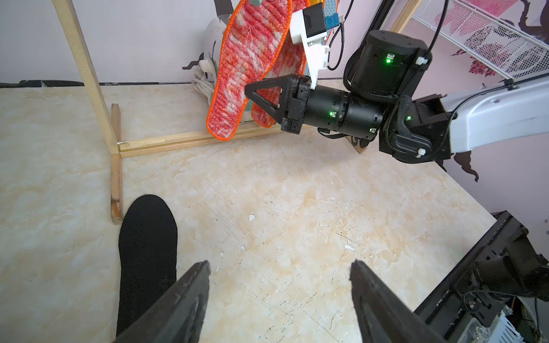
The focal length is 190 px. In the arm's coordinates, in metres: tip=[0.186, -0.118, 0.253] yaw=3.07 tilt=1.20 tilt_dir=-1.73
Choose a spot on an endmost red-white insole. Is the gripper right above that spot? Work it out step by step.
Endmost red-white insole: at (246, 65)
Spot straight below the gripper: (239, 319)
Error right in the picture ≈ -0.039 m (measured parallel to the ground, though from here the point appears right of the landing spot)
Error up in the picture ≈ 0.267 m
Picture right, in the arm's axes = (cos(yaw), sin(yaw)) = (cos(3.07), sin(3.07)) = (-0.997, 0.072)
Picture up, in the arm's axes = (-sin(yaw), cos(yaw)) = (-0.072, -0.997)
Move = error right × picture right + error up × picture up = -0.039 × (-0.997, 0.072) + 0.267 × (-0.072, -0.997) = (0.020, -0.269) m
New position = tip + move = (0.186, -0.118) + (0.020, -0.269) = (0.206, -0.387) m
Distance to move = √(0.020² + (-0.269)²) = 0.270 m
Lined up (within 0.02 m)? 0.270 ≥ 0.02, so no
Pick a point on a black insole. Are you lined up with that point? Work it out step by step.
Black insole: at (147, 243)
Spot straight below the gripper: (239, 319)
Error right in the picture ≈ -0.153 m
Error up in the picture ≈ 0.085 m
Picture right, in the arm's axes = (cos(yaw), sin(yaw)) = (cos(3.07), sin(3.07)) = (-0.997, 0.072)
Picture up, in the arm's axes = (-sin(yaw), cos(yaw)) = (-0.072, -0.997)
Move = error right × picture right + error up × picture up = -0.153 × (-0.997, 0.072) + 0.085 × (-0.072, -0.997) = (0.146, -0.096) m
New position = tip + move = (0.186, -0.118) + (0.146, -0.096) = (0.332, -0.214) m
Distance to move = √(0.146² + (-0.096)²) = 0.175 m
Lined up (within 0.02 m)? 0.175 ≥ 0.02, so no
